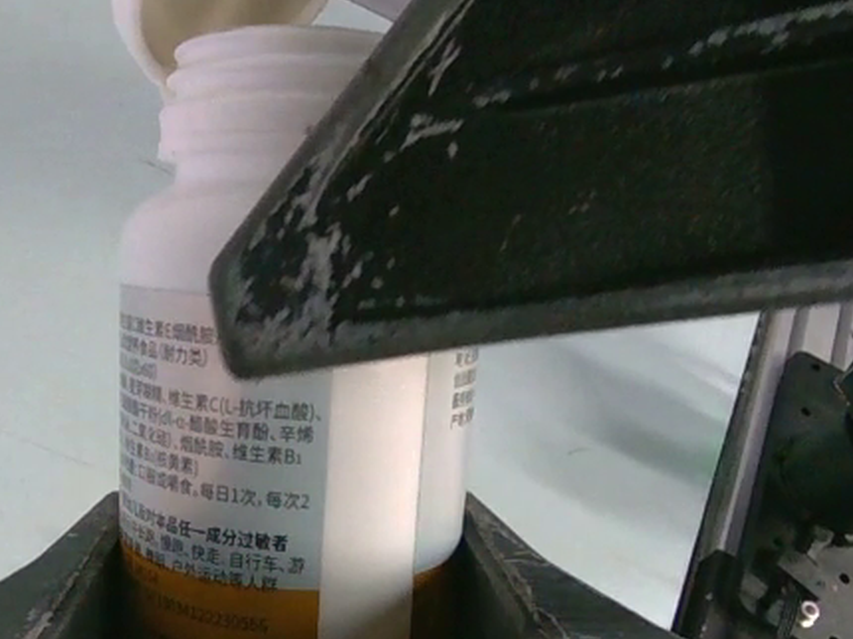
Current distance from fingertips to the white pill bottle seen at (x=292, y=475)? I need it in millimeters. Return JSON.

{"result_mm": 51}

